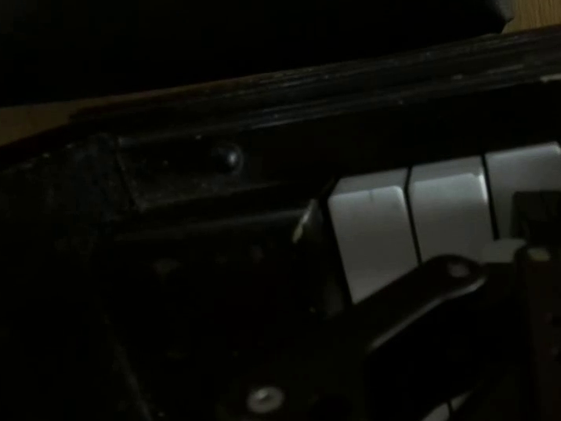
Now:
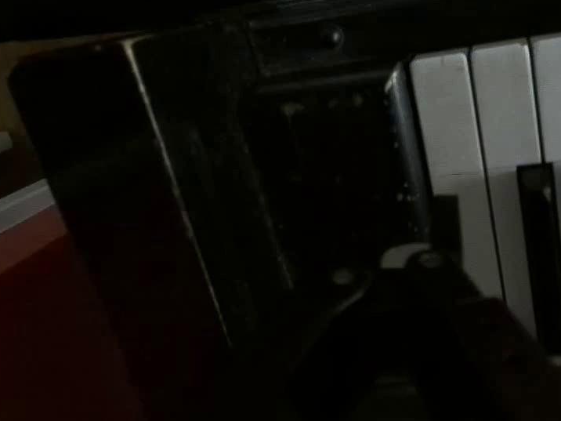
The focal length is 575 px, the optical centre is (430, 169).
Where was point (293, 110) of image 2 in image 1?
[168, 269]
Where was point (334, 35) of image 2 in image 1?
[231, 156]
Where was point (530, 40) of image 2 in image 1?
[487, 163]
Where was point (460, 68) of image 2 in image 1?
[395, 205]
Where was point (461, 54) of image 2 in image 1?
[396, 187]
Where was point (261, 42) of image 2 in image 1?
[134, 166]
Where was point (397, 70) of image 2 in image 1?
[311, 210]
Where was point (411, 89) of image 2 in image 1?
[331, 233]
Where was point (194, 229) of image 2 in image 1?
out of view
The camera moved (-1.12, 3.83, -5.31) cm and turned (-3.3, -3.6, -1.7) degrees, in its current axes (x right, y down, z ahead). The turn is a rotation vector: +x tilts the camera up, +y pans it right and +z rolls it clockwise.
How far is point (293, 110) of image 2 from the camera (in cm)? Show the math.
Match in image 1: (168, 269)
Lens distortion: small
With the camera's turn undone = (168, 269) rotated by (3.3, 3.6, 1.7) degrees = (210, 226)
Parallax in y = 226 − 110 = 116 px
Pixels from centre = 226 − 169 = 57 px
Depth = (focal length × move down − pixels from centre × move ahead) ÷ parallax = (575 × 3.83 − 57 × (-5.31)) ÷ 116 = (2202.25 − (-302.67)) ÷ 116 = 2504.92 ÷ 116 = 21.6 cm
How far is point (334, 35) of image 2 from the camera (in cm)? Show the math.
Match in image 1: (231, 156)
Lens distortion: small
With the camera's turn undone = (231, 156) rotated by (3.3, 3.6, 1.7) degrees = (271, 118)
Parallax in y = 118 − 35 = 83 px
Pixels from centre = 118 − 169 = -51 px
Depth = (focal length × move down − pixels from centre × move ahead) ÷ parallax = (575 × 3.83 − (-51) × (-5.31)) ÷ 83 = (2202.25 − 270.81) ÷ 83 = 1931.44 ÷ 83 = 23.3 cm
